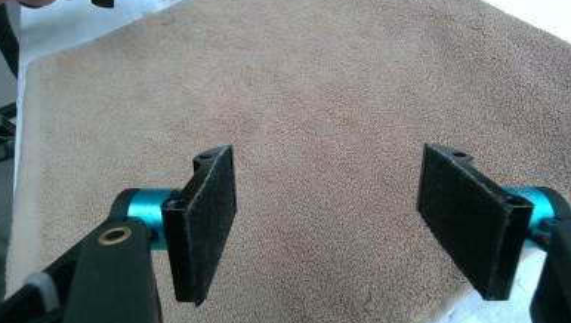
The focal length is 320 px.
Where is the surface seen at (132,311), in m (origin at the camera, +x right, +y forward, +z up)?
(-0.023, 0.049, -0.022)

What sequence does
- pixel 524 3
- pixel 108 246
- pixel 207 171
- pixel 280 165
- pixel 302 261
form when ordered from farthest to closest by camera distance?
1. pixel 524 3
2. pixel 280 165
3. pixel 302 261
4. pixel 207 171
5. pixel 108 246

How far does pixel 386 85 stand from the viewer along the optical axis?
0.781 feet

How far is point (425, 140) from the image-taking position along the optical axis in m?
0.206

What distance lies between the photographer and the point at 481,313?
14.8 cm

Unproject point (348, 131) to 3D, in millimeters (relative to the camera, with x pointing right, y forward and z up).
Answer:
(43, 220, 21)

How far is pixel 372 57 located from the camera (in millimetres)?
257

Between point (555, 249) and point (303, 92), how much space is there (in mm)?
202

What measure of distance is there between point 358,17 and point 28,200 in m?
0.299

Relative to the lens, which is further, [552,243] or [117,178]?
[117,178]

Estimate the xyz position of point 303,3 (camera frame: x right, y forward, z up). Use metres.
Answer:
(0.019, 0.315, 0.157)

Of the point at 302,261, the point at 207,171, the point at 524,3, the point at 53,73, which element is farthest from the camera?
the point at 53,73

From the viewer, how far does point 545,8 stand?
0.260 metres

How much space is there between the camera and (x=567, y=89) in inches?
8.32

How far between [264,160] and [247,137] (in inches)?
0.98

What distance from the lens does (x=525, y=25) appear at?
9.88 inches

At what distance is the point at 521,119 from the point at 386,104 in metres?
0.086

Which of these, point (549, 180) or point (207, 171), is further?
point (549, 180)

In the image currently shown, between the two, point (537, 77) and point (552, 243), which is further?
point (537, 77)

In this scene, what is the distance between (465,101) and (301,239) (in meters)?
0.148

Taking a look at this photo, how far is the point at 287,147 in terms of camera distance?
0.220 m

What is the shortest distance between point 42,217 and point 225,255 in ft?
0.439

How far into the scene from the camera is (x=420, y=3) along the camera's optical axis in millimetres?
288
